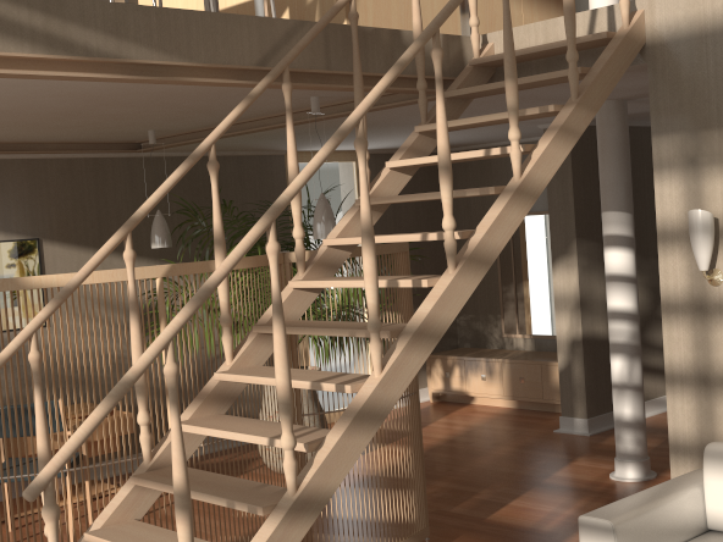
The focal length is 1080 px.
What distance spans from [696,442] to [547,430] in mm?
3597

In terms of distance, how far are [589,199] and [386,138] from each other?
65.7 inches

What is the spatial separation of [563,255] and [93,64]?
475cm

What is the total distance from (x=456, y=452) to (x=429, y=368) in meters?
2.25

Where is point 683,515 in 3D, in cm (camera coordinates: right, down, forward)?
(130, 99, 428)

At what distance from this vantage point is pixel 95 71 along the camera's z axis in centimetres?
438

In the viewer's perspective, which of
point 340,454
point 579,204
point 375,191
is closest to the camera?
point 340,454

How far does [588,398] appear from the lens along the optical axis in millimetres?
8244

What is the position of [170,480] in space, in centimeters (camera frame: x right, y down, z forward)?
(-72, 79, 410)

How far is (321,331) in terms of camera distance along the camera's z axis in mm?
4280

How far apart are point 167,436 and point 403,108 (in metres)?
2.71

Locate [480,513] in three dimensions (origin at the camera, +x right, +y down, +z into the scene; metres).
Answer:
(0.70, 1.43, 6.32)

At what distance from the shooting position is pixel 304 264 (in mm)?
4837

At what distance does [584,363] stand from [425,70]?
3486 mm

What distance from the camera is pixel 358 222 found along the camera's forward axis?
5.03 metres

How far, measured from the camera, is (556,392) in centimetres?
908

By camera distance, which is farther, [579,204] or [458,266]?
[579,204]

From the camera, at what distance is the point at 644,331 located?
8.76m

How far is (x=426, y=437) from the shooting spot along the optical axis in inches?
340

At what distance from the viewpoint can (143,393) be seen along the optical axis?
14.1 feet

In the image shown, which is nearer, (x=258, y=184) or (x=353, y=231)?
(x=353, y=231)

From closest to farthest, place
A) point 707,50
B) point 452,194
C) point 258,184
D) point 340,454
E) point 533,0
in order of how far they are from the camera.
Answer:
point 340,454
point 452,194
point 707,50
point 533,0
point 258,184

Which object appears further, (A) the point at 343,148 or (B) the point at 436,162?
(A) the point at 343,148
